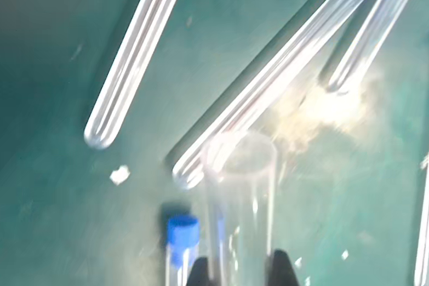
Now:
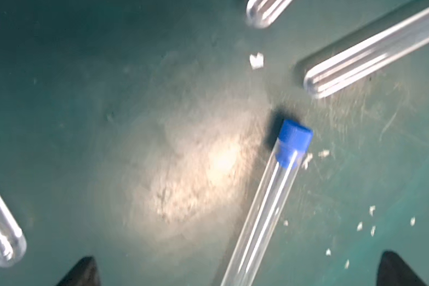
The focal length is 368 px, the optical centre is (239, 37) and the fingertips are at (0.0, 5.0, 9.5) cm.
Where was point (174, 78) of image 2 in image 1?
[38, 228]
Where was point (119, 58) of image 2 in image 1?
out of view
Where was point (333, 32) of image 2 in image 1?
[190, 114]
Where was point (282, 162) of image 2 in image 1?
[177, 264]
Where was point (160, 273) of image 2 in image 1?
out of view
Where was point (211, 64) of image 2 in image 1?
[72, 199]
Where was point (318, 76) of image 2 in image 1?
[189, 162]
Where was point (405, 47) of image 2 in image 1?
[268, 98]
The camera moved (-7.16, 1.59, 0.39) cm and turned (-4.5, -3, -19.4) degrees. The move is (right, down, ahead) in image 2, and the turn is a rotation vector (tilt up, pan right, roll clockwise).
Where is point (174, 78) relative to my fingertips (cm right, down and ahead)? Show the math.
In image 1: (38, 228)
Lens distortion: small
With the camera's turn undone = (38, 228) rotated by (4.5, 3, 19.4) degrees = (24, 119)
Disparity in x = 24 - 174 = -150 px
Pixels from centre = 24 - 239 = -215 px
Depth = (focal length · move right - pixels from centre · move ahead) / disparity = (368 · (-7.16) - (-215) · 0.39) / (-150) = (-2634.88 - (-83.85)) / (-150) = -2551.03 / (-150) = 17.0 cm
Right of the camera = (x - centre x) · depth / focal length = (174 - 239) · 17.0 / 368 = -3.0 cm
Down from the camera = (y - centre y) · depth / focal length = (78 - 37) · 17.0 / 368 = 1.9 cm
Offset = (right, down, depth) - fingertips = (-3.0, 1.9, 17.0) - (0.0, 5.0, 9.5) = (-3.0, -3.1, 7.5) cm
Between the fingers? no
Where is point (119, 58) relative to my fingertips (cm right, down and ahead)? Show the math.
In image 1: out of view, so can't triangulate
Estimated depth ≈ 16.5 cm
Right of the camera = (x - centre x) · depth / focal length = (119 - 239) · 16.5 / 368 = -5.4 cm
Down from the camera = (y - centre y) · depth / focal length = (58 - 37) · 16.5 / 368 = 0.9 cm
Offset = (right, down, depth) - fingertips = (-5.4, 0.9, 16.5) - (0.0, 5.0, 9.5) = (-5.4, -4.1, 7.0) cm
Between the fingers? no
